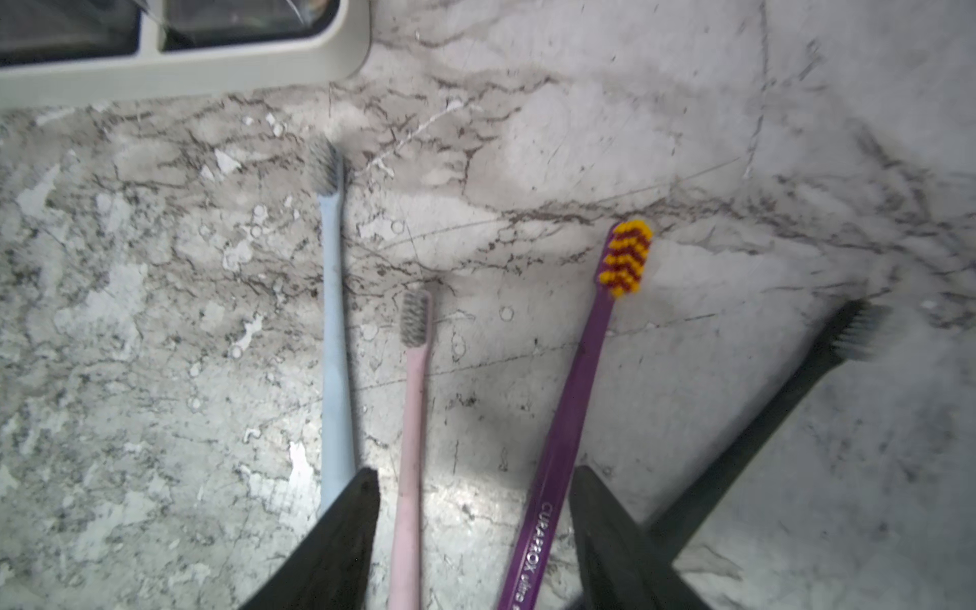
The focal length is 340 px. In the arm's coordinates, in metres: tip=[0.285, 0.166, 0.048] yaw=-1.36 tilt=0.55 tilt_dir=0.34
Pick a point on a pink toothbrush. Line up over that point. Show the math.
Pink toothbrush: at (415, 423)
Where the gripper would land: (484, 447)
Error right in the image ≈ -0.027 m
Error up in the image ≈ 0.008 m
Image right, in the arm's axes = (cos(yaw), sin(yaw)) = (cos(-1.36), sin(-1.36)) = (0.209, -0.978)
Image up, in the arm's axes = (-sin(yaw), cos(yaw)) = (0.978, 0.209)
Move = error right × image right + error up × image up = -0.027 × (0.209, -0.978) + 0.008 × (0.978, 0.209) = (0.002, 0.028) m
Goal = tip + move = (0.285, 0.166) + (0.002, 0.028) = (0.287, 0.194) m
Distance to move = √(0.002² + 0.028²) = 0.028 m
Lined up before moving (within 0.02 m)? 0.028 ≥ 0.02, so no
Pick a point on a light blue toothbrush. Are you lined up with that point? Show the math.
Light blue toothbrush: at (333, 316)
Where the gripper would land: (484, 447)
Error right in the image ≈ -0.061 m
Error up in the image ≈ 0.046 m
Image right, in the arm's axes = (cos(yaw), sin(yaw)) = (cos(-1.36), sin(-1.36)) = (0.209, -0.978)
Image up, in the arm's axes = (-sin(yaw), cos(yaw)) = (0.978, 0.209)
Move = error right × image right + error up × image up = -0.061 × (0.209, -0.978) + 0.046 × (0.978, 0.209) = (0.032, 0.069) m
Goal = tip + move = (0.285, 0.166) + (0.032, 0.069) = (0.317, 0.235) m
Distance to move = √(0.032² + 0.069²) = 0.076 m
Lined up (within 0.02 m)? 0.076 ≥ 0.02, so no
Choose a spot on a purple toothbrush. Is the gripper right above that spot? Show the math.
Purple toothbrush: at (570, 423)
Where the gripper would land: (484, 447)
Error right in the image ≈ 0.030 m
Error up in the image ≈ 0.011 m
Image right, in the arm's axes = (cos(yaw), sin(yaw)) = (cos(-1.36), sin(-1.36)) = (0.209, -0.978)
Image up, in the arm's axes = (-sin(yaw), cos(yaw)) = (0.978, 0.209)
Move = error right × image right + error up × image up = 0.030 × (0.209, -0.978) + 0.011 × (0.978, 0.209) = (0.017, -0.027) m
Goal = tip + move = (0.285, 0.166) + (0.017, -0.027) = (0.302, 0.139) m
Distance to move = √(0.017² + (-0.027)²) = 0.032 m
Lined up (within 0.02 m)? 0.032 ≥ 0.02, so no
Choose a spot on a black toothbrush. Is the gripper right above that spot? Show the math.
Black toothbrush: at (765, 423)
Where the gripper would land: (484, 447)
Error right in the image ≈ 0.098 m
Error up in the image ≈ 0.013 m
Image right, in the arm's axes = (cos(yaw), sin(yaw)) = (cos(-1.36), sin(-1.36)) = (0.209, -0.978)
Image up, in the arm's axes = (-sin(yaw), cos(yaw)) = (0.978, 0.209)
Move = error right × image right + error up × image up = 0.098 × (0.209, -0.978) + 0.013 × (0.978, 0.209) = (0.033, -0.093) m
Goal = tip + move = (0.285, 0.166) + (0.033, -0.093) = (0.318, 0.073) m
Distance to move = √(0.033² + (-0.093)²) = 0.099 m
Lined up (within 0.02 m)? 0.099 ≥ 0.02, so no
